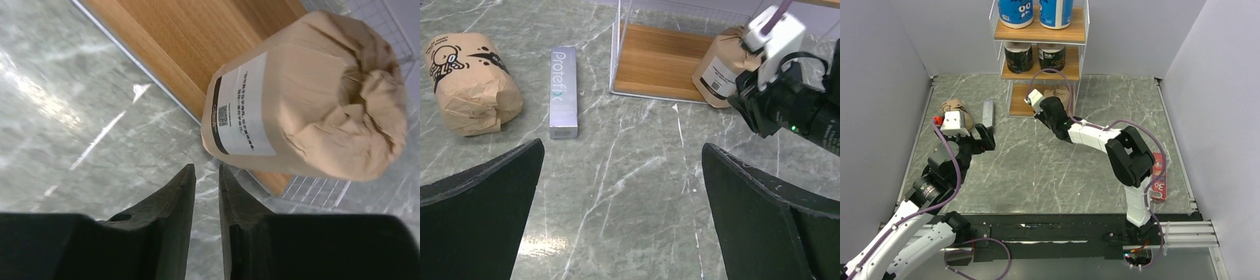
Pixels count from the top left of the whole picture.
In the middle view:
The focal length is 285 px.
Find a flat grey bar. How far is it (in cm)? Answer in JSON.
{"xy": [562, 91], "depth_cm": 46.3}
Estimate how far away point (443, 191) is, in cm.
8.0
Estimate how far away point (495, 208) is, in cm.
10.0
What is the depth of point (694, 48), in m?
0.62
